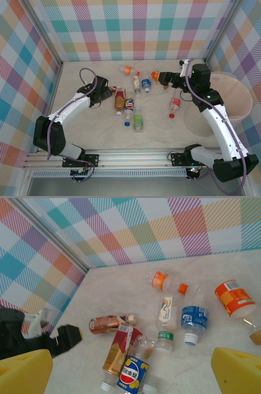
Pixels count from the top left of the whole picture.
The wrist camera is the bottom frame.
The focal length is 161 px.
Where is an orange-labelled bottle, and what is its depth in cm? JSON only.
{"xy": [233, 297], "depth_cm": 36.4}
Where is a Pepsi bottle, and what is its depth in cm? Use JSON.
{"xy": [132, 375], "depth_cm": 38.6}
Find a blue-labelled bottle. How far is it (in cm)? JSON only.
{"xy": [194, 318], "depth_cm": 38.2}
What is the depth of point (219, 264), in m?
0.505
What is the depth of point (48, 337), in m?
0.365
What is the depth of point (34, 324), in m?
0.389
